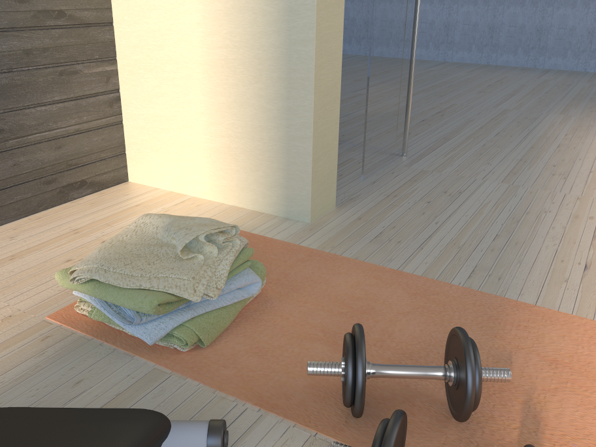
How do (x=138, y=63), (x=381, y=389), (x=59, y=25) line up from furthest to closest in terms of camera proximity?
(x=138, y=63), (x=59, y=25), (x=381, y=389)

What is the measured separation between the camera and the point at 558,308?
5.01 ft

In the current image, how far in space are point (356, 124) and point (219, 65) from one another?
43.8 inches

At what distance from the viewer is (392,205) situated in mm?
2230

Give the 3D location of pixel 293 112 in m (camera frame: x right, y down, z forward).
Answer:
(-0.01, -0.37, 1.94)

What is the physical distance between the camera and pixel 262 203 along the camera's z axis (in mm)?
2126

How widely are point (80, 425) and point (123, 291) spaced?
1.66 feet

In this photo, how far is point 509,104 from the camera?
427 centimetres

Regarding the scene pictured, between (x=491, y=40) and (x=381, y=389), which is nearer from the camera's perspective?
(x=381, y=389)

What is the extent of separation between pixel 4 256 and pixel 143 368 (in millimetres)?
782

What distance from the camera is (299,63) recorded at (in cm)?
187

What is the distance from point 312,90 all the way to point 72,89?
35.6 inches

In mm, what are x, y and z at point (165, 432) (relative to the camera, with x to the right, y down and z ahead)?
(-196, 307, 851)

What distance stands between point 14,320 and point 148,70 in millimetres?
1138

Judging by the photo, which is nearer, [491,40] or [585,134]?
[585,134]

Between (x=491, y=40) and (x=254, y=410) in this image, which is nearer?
(x=254, y=410)

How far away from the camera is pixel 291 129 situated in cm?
196

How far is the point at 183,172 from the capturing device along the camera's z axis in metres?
2.27

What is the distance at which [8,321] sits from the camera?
4.65 feet

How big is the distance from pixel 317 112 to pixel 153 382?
107cm

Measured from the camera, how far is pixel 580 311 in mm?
1514

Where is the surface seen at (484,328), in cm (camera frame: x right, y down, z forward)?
(46, 26, 143)

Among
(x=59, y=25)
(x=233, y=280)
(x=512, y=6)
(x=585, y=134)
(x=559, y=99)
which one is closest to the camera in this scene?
(x=233, y=280)
